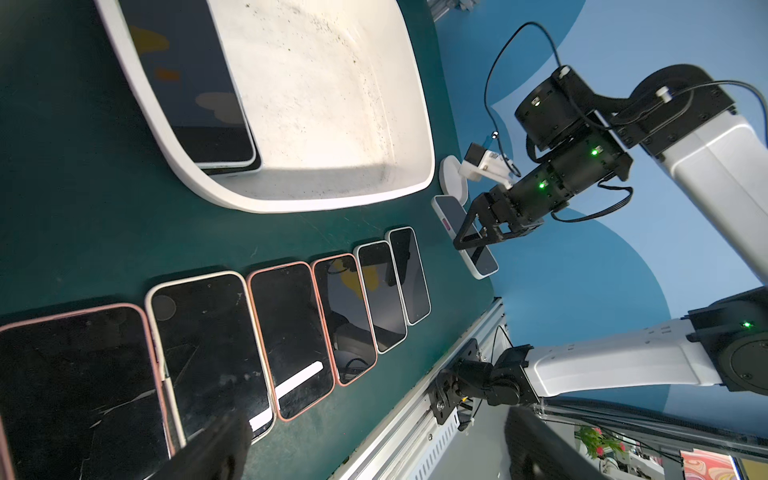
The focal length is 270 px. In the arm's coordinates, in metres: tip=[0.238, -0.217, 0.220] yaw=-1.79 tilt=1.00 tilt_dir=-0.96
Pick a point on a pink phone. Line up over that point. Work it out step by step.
Pink phone: pixel (84, 415)
Where the gripper would land: (210, 353)
Offset right in the picture ≈ -0.071 m
Offset up in the picture ≈ -0.031 m
Picture right, in the arm's axes = (cos(yaw), sin(yaw)) = (cos(-1.79), sin(-1.79)) = (-0.217, -0.976)
Picture up, in the arm's axes = (-sin(yaw), cos(yaw)) = (0.976, -0.217)
Move = offset right · picture right + offset up · picture up = -0.071 · (-0.217, -0.976) + (-0.031) · (0.976, -0.217) = (-0.015, 0.076) m
Goal = tip + move = (0.238, -0.217) + (-0.015, 0.076) = (0.223, -0.141) m
Length of the move = √((-0.015)² + 0.076²) = 0.077 m
Lined up already (within 0.02 m)? 0.077 ≥ 0.02, so no
